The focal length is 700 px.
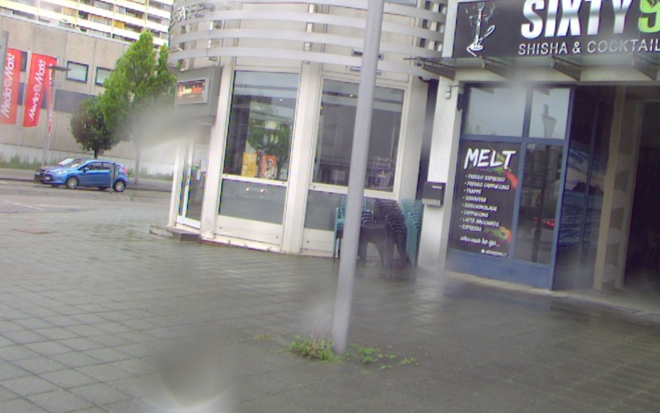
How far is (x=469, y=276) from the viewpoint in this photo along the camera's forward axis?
37.4ft

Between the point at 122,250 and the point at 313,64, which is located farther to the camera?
the point at 313,64

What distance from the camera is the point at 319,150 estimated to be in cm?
1254

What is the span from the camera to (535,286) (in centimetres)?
1069

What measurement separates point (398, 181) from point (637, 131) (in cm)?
430

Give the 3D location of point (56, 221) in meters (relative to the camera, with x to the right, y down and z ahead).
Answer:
(-5.99, 0.31, 15.47)

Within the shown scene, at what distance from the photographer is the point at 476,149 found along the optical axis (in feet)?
37.8

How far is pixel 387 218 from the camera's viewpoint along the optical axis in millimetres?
11227

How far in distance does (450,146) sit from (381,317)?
492cm

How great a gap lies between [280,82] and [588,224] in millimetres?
5857

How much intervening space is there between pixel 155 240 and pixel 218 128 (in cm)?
233

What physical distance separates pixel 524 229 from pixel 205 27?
762 centimetres

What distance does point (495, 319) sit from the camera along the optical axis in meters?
7.84

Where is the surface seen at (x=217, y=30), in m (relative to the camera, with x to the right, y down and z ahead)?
(-2.08, -3.14, 12.96)

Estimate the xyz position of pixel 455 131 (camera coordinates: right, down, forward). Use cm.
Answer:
(211, -121, 1162)

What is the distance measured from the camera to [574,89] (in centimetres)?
1045

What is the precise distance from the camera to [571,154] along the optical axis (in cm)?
1057

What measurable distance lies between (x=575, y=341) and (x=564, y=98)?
471 centimetres

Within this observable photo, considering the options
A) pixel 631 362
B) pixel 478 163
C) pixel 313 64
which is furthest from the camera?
pixel 313 64

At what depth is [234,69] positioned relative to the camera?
13186 millimetres

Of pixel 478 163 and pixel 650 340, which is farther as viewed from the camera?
pixel 478 163

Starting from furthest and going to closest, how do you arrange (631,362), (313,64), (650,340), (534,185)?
(313,64) → (534,185) → (650,340) → (631,362)
